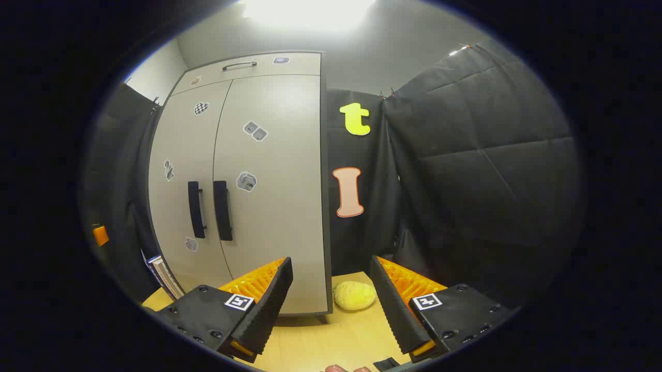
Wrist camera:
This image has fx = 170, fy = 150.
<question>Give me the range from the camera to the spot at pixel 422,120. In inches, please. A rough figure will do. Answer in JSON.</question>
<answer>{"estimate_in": 27}</answer>
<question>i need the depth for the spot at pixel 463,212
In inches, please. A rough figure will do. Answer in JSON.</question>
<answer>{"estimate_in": 20}</answer>
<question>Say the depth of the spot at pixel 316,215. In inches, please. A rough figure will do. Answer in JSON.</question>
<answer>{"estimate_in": 14}</answer>
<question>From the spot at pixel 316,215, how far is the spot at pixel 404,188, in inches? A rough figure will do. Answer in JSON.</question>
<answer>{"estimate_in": 28}</answer>
